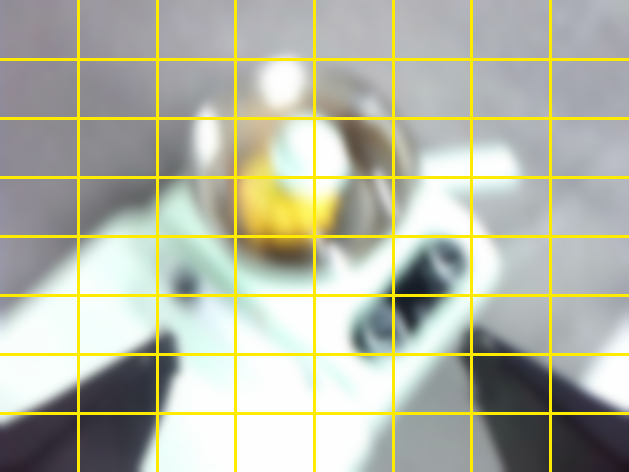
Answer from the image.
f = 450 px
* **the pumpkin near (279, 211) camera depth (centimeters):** 30.4
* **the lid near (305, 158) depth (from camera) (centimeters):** 26.3
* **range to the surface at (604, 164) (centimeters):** 48.2
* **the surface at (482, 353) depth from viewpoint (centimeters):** 10.8
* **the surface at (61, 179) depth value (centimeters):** 43.8
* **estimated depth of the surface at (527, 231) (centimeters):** 45.7
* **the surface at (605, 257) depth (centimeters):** 45.6
